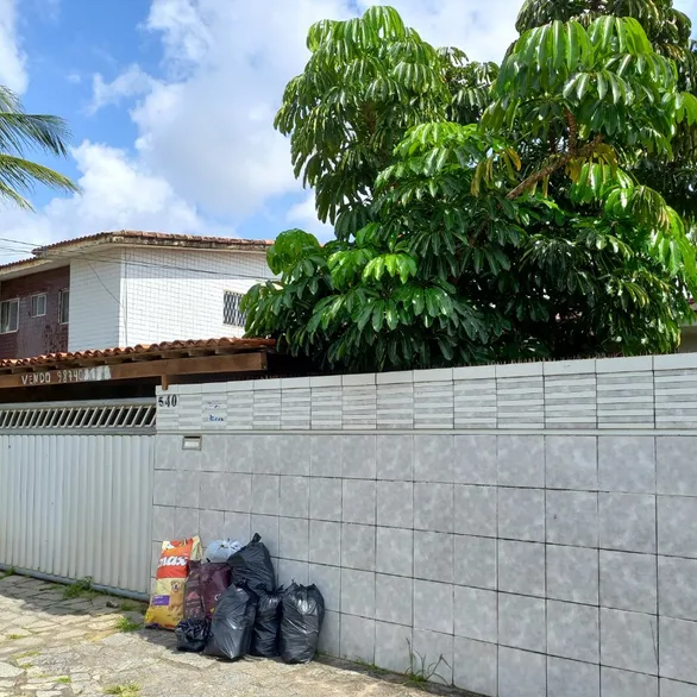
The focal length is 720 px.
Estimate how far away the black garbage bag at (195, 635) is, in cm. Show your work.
Edges: (175, 632), (210, 632)
Physical size: about 27.6 cm
Size in pixels = 210 - 175 = 35 px
Depth = focal length * physical size / size in pixels = 720 * 27.6 / 35 = 567.8 cm
